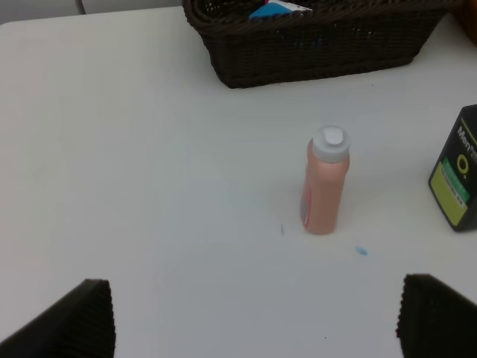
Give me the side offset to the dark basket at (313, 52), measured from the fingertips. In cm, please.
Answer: 7.8 centimetres to the right.
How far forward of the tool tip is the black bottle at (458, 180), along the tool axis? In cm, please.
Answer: About 25.6 centimetres.
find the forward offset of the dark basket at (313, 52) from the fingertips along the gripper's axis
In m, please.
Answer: About 0.421 metres.
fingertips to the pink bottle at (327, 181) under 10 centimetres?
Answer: No.
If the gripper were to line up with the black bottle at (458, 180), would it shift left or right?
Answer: Right.
